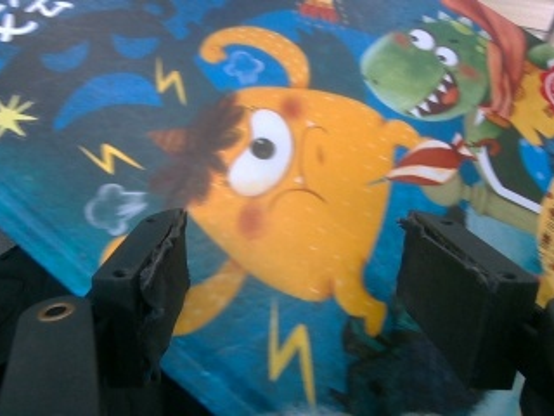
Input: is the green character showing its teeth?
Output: yes, it is
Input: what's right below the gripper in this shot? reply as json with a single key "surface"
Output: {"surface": "a mostly blue printed sheet or cover with cartoon monsters on it"}
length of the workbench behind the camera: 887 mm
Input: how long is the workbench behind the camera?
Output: 887 mm
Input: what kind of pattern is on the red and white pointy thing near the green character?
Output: it has red and white stripes.
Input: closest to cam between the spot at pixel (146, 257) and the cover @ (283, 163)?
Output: spot at pixel (146, 257)
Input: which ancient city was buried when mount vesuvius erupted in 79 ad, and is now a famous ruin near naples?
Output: pompeii
